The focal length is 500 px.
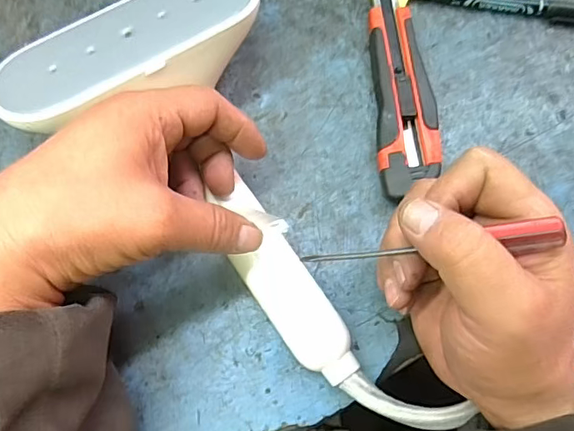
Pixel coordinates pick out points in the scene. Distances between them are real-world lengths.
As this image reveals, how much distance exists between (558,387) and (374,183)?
0.15 metres

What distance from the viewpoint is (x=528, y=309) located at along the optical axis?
208mm

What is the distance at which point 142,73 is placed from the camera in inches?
10.61

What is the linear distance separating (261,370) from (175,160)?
0.427 ft

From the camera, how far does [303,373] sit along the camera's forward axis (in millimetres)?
289

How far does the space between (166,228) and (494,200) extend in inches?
5.80

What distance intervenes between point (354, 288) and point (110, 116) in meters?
0.17

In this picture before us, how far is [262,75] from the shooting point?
0.35 m

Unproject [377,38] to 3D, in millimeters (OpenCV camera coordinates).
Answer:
(62, -121, 346)

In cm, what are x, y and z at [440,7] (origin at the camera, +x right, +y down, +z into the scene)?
(11.1, -15.1, 37.1)

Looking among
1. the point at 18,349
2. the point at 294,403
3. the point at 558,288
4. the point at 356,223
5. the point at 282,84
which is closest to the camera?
the point at 18,349

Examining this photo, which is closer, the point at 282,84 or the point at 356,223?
the point at 356,223

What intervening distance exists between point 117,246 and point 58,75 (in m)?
0.12

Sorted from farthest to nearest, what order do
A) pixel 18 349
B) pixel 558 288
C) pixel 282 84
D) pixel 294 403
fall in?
1. pixel 282 84
2. pixel 294 403
3. pixel 558 288
4. pixel 18 349

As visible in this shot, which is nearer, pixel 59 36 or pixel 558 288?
pixel 558 288

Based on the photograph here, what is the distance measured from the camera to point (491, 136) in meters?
0.34

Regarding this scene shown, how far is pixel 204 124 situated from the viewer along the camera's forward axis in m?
0.26

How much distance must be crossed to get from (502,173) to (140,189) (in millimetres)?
160

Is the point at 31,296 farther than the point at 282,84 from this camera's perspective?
No

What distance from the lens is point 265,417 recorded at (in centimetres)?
28.0

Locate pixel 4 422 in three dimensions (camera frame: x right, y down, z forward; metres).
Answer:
(-0.103, 0.076, 0.179)

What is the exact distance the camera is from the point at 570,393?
235mm

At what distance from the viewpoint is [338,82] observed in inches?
13.79
